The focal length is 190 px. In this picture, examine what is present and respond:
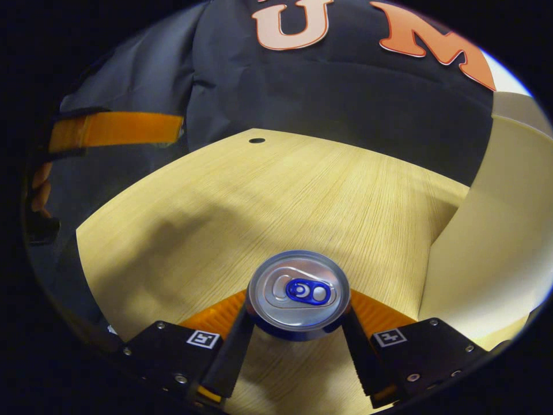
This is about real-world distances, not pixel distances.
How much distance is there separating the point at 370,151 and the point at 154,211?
0.601m

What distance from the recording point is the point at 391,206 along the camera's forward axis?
28.5 centimetres

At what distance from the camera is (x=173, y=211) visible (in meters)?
0.307

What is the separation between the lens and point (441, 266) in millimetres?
127

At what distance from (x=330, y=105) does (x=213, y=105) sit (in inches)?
17.03

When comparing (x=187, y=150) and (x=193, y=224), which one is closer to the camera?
(x=193, y=224)

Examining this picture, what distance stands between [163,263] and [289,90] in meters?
0.623

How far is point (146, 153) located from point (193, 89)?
0.336m

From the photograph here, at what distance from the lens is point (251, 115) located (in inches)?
25.40

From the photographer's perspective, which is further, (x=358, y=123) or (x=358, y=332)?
(x=358, y=123)

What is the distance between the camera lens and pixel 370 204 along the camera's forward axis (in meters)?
0.296

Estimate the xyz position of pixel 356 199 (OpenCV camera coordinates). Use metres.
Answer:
(0.144, -0.017, 0.308)

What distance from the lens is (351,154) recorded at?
1.555 ft

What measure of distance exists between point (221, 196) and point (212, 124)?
0.476 metres

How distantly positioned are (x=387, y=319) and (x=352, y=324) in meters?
0.023

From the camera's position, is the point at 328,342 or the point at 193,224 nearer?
the point at 328,342

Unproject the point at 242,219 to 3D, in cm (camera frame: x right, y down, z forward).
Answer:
(-5.4, 2.2, 28.4)

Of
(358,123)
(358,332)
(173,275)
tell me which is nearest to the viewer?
(358,332)

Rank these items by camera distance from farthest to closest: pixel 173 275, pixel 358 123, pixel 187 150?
1. pixel 187 150
2. pixel 358 123
3. pixel 173 275

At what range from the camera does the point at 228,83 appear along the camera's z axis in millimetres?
521

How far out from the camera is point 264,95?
559 millimetres

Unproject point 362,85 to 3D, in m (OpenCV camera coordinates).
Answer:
(0.214, -0.373, 0.344)

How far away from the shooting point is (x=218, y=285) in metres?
0.193
